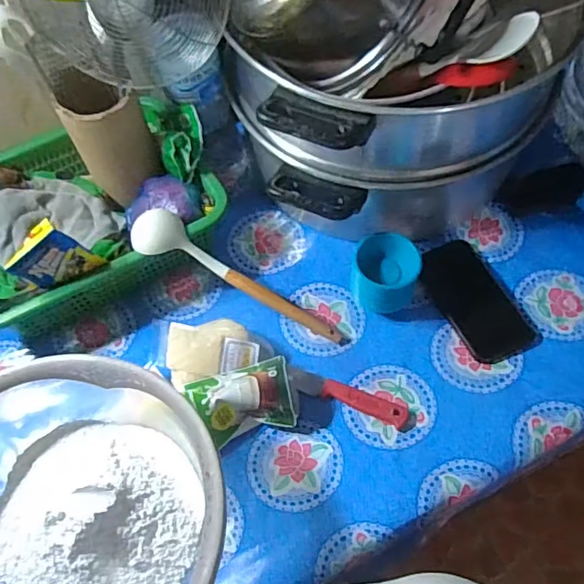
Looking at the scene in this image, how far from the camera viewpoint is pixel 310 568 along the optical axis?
1.528ft

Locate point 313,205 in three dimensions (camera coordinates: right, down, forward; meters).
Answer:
(0.023, -0.085, 0.594)

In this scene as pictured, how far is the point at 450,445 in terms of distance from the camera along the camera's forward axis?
52.9 centimetres

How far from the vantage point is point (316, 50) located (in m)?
0.559

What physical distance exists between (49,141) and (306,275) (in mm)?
353

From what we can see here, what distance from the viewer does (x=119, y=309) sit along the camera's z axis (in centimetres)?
65.3

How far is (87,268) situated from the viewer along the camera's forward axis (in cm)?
58.3

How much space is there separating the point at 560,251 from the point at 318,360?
33.3 centimetres

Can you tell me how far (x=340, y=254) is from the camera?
68.7 cm

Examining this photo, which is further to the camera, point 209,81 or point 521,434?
point 209,81

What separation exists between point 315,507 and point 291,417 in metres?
0.095

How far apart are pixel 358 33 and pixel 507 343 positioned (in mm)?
351

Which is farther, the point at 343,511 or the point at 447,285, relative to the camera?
the point at 447,285

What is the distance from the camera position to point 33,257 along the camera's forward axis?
1.793ft

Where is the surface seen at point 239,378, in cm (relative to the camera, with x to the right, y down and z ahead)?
(-5.6, 9.7, 55.8)

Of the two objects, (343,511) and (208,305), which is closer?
(343,511)

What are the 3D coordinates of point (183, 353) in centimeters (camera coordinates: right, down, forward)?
(-11.9, 7.2, 57.5)

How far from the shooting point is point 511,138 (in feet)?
2.076

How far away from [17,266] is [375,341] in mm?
388

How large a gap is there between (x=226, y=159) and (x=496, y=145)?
0.340 metres

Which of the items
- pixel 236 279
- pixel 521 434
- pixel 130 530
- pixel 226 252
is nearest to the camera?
pixel 130 530

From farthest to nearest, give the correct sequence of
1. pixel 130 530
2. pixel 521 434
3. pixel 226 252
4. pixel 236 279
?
1. pixel 226 252
2. pixel 236 279
3. pixel 521 434
4. pixel 130 530

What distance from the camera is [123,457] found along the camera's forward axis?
508 mm
